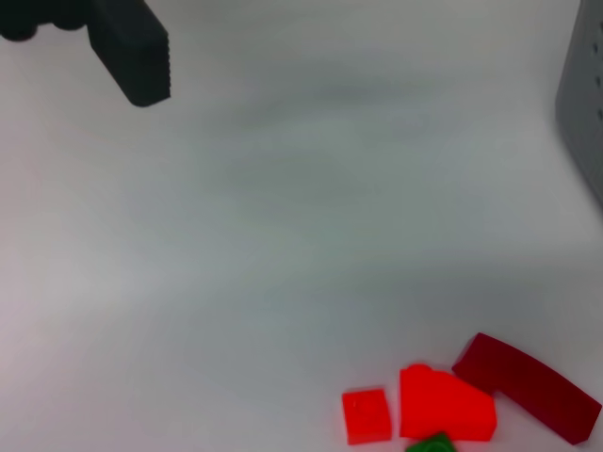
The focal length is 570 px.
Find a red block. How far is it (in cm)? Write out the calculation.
Location: (491, 364)
Endpoints: (519, 404), (543, 364)
Apparent size = sqrt((543 - 519)**2 + (404 - 364)**2) = 47 px
True size ~ 1.8 cm
Depth = focal length * true size / apparent size = 570 * 1.8 / 47 = 21.8 cm
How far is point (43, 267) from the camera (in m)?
0.273
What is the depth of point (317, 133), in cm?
32.0
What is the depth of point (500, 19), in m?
0.382
